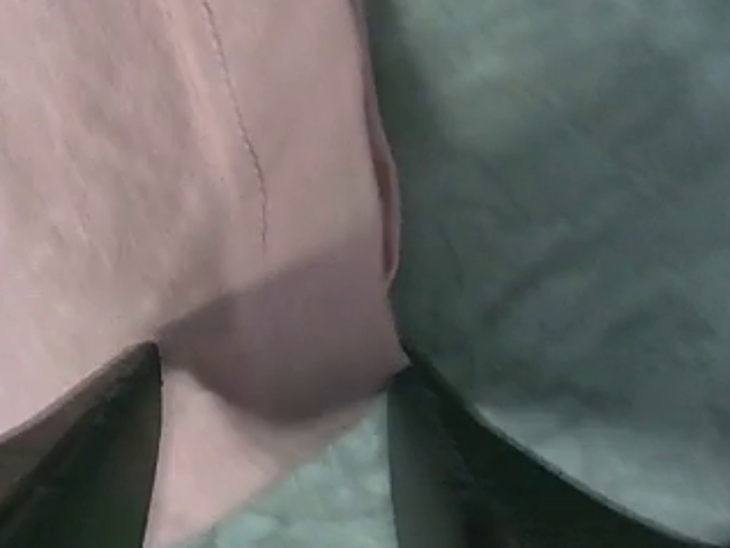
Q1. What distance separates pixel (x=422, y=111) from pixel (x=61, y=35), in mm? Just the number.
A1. 54

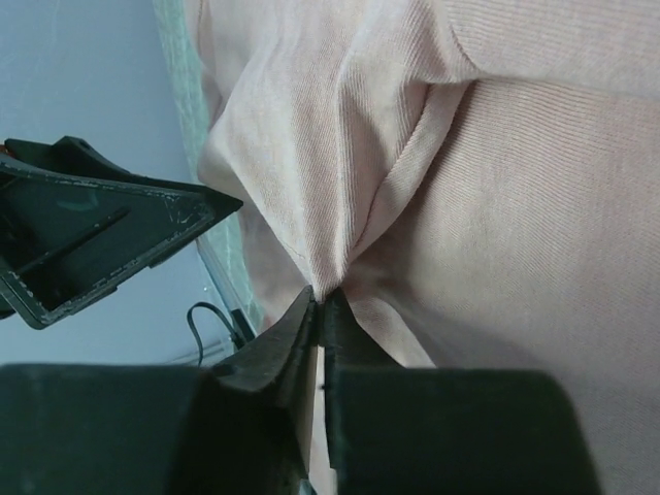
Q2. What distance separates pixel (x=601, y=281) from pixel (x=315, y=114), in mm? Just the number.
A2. 79

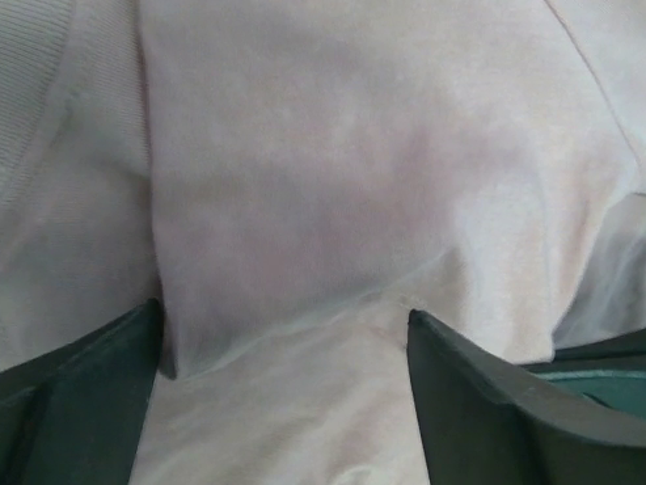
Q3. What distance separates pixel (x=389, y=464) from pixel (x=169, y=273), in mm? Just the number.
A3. 151

